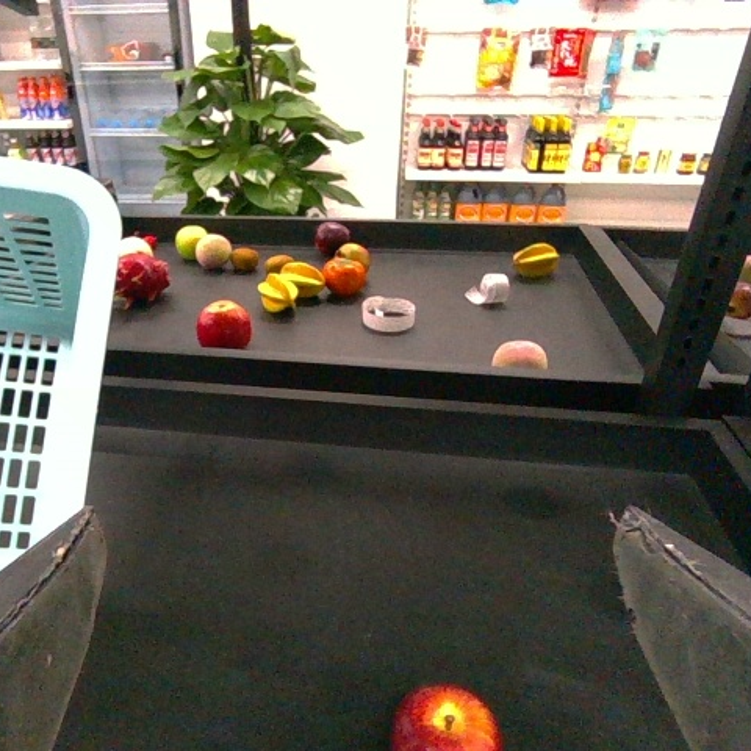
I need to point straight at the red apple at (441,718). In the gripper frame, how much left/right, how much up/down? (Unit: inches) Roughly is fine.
You'd move 4 in to the right and 15 in down.
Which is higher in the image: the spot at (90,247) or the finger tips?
In the image, the spot at (90,247) appears higher than the finger tips.
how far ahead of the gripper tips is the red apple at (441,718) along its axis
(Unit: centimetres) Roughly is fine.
20 cm more.
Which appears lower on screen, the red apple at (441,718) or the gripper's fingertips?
In the image, the red apple at (441,718) appears lower than the gripper's fingertips.
